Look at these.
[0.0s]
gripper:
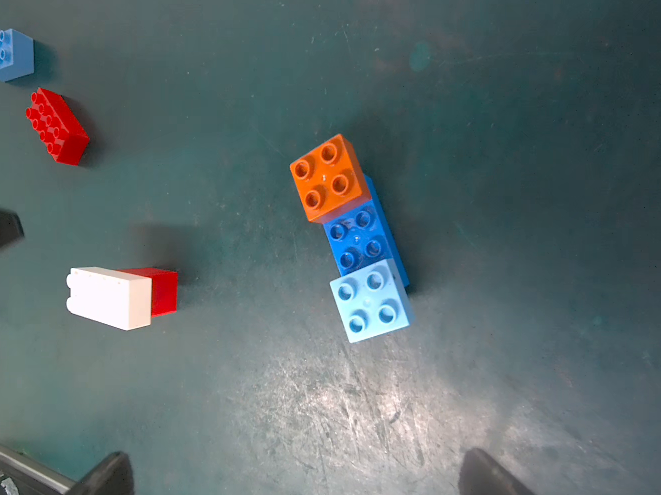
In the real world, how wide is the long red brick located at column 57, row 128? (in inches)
1.5 inches
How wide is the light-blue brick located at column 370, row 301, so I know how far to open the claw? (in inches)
1.3 inches
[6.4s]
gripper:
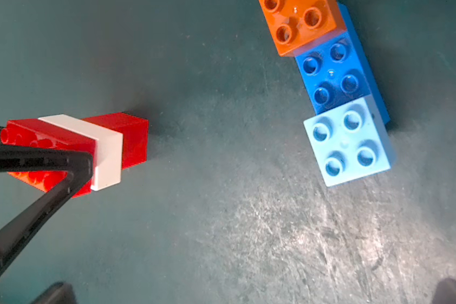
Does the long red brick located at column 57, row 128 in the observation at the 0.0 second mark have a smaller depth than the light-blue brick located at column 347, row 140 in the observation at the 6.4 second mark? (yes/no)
No
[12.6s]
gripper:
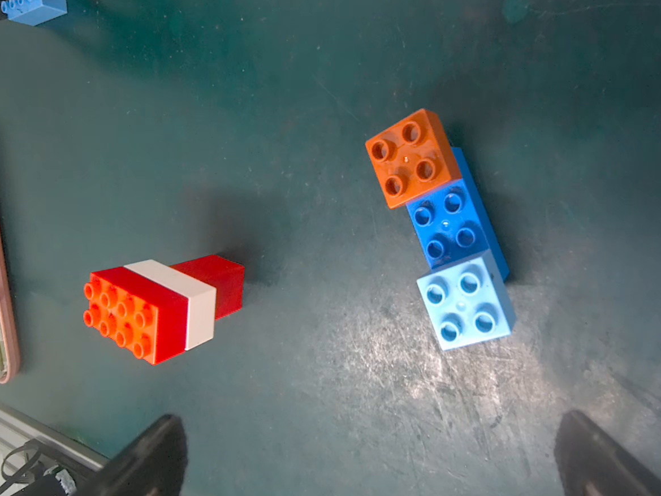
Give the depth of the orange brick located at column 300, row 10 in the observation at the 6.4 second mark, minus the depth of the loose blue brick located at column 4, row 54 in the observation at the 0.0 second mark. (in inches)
-6.5 inches
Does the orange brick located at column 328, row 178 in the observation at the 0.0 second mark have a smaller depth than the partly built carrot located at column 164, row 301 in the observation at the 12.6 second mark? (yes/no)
Yes
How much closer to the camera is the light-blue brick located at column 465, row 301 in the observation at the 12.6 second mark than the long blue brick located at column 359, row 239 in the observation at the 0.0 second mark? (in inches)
1.0 inches
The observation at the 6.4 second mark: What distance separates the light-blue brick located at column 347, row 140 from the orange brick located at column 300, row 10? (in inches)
2.5 inches
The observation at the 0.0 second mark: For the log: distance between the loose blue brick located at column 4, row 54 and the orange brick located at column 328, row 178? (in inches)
15.3 inches
